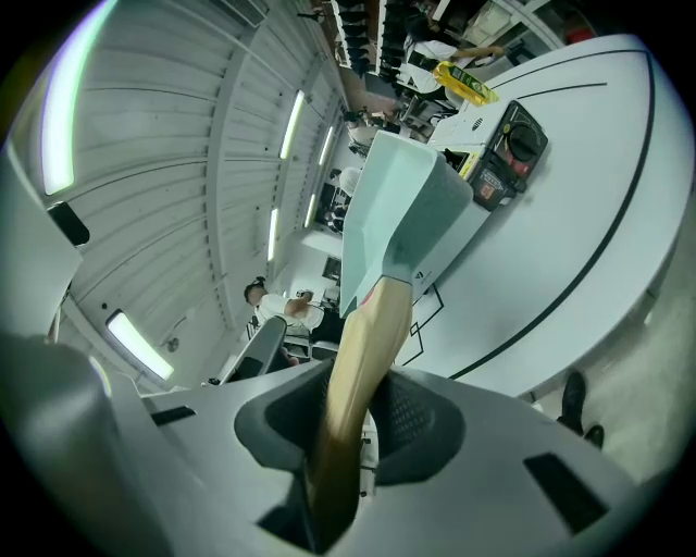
**Question:** Please report the distance between the lens and pixel [468, 230].
Options: 0.08 m | 0.19 m | 0.12 m | 0.05 m
**Answer:** 0.19 m

**Question:** Which is farther away in this picture, pixel [289, 135] or pixel [427, 356]?
Options: pixel [427, 356] | pixel [289, 135]
**Answer:** pixel [289, 135]

**Question:** Okay, pixel [269, 194] versus pixel [228, 185]: which one's closer to the camera?
Options: pixel [228, 185] | pixel [269, 194]
**Answer:** pixel [228, 185]

**Question:** Assess if pixel [219, 297] is at a larger distance from the camera than pixel [209, 280].
Options: No | Yes
**Answer:** Yes

